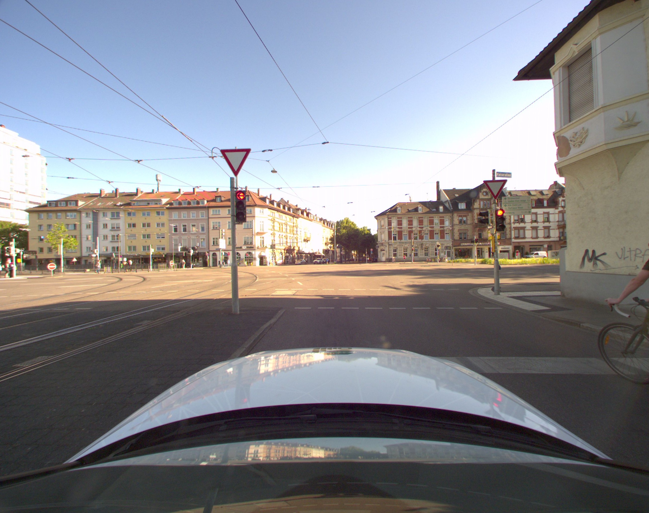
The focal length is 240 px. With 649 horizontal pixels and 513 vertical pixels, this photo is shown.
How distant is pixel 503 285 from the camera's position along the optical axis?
10851mm

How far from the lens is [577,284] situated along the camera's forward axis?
282 inches

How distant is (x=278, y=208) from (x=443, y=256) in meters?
44.0

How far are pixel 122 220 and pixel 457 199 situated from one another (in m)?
81.0

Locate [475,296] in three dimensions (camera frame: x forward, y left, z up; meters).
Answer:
(8.88, -5.37, -1.49)

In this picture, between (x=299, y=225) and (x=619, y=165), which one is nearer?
(x=619, y=165)

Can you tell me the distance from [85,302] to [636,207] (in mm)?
16338

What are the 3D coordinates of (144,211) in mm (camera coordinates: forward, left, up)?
(58534, 44493, 10423)

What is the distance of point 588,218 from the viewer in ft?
22.6

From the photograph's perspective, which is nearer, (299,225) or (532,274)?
(532,274)

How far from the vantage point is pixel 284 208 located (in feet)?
237

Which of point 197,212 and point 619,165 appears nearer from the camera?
point 619,165

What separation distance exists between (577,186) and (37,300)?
19.1 metres

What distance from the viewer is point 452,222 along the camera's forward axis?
5725 centimetres

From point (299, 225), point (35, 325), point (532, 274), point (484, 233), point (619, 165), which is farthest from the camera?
point (299, 225)

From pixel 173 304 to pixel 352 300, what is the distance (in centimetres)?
578

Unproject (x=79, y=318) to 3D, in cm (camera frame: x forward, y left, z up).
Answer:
(601, 618, -154)

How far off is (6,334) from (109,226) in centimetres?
7172

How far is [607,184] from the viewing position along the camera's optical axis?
6380mm

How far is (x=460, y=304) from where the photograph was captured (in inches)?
292

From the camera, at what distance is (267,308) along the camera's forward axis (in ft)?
22.8

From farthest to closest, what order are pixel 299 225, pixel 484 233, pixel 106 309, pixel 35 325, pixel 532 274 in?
pixel 299 225
pixel 484 233
pixel 532 274
pixel 106 309
pixel 35 325

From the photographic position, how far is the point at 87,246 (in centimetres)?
5860
